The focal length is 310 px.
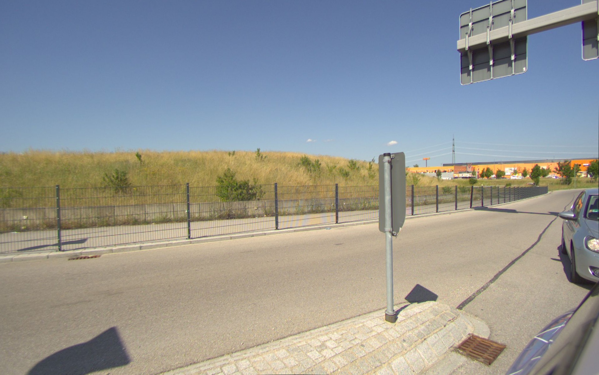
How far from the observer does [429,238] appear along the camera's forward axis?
8321mm

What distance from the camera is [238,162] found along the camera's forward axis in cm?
2285

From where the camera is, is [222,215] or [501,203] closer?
[222,215]

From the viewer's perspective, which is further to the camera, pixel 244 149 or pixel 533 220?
pixel 244 149

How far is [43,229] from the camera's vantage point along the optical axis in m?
10.0

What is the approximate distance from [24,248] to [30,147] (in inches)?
656

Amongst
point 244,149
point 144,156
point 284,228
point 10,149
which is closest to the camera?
point 284,228

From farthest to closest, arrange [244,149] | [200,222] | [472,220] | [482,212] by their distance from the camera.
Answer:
[244,149]
[482,212]
[472,220]
[200,222]

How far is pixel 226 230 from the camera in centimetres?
936

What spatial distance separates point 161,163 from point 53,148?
6.46m

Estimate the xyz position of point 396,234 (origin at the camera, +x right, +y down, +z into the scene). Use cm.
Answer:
(289, 139, 891)

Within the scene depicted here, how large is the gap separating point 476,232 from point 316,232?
16.3 feet

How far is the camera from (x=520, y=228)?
10.5m

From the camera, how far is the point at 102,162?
57.0 ft

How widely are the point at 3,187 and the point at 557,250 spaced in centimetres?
1743

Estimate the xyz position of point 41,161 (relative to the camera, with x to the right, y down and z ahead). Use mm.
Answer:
(-15079, -1281, 18407)

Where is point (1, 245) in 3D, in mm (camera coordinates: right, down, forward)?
(-6927, 1396, 7295)

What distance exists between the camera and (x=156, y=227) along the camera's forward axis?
1045cm

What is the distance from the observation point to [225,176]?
1604 centimetres

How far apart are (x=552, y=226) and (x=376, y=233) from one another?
7324 millimetres

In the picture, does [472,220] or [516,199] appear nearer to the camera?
[472,220]

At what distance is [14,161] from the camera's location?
17.7 metres

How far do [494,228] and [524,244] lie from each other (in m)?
2.99
